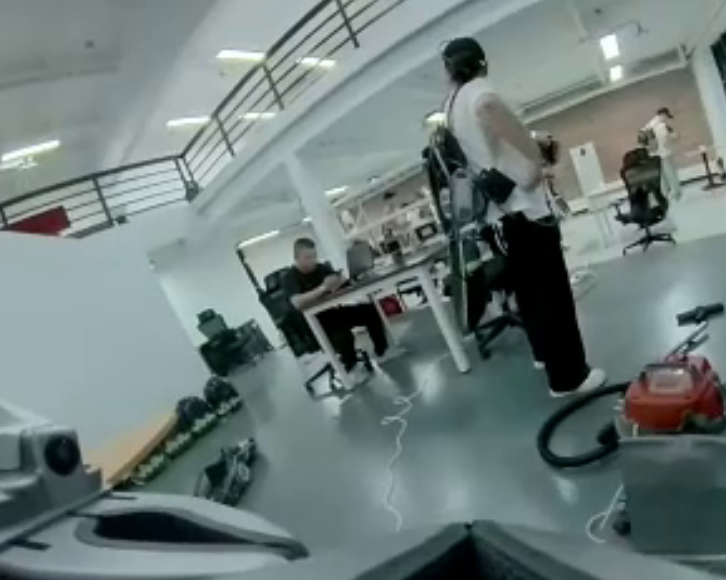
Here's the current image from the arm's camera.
### What distance is point x=395, y=433 from the camera at? Report lengths in cm.
201 cm

### how far away is point x=134, y=352 from the camera in this shot
Report lengths in cm.
384 cm

### Camera-to-point x=295, y=26 range? Report lengths in cm.
415 cm

### Does the gap between the lens and point x=315, y=217 exceed 1000 cm? Yes or no?
no

### Pick the nearer of point x=666, y=237 and point x=254, y=144.
point x=666, y=237

### Taking depth into account, what's the distance between point x=295, y=26 and point x=315, y=217? Report lengths in cm.
228 cm

### what is distance between point x=254, y=144 and point x=134, y=352
Report lengths in cm.
296 cm

### how far away is point x=317, y=114 from the camera in this shot
Report lengths in cm.
440 cm

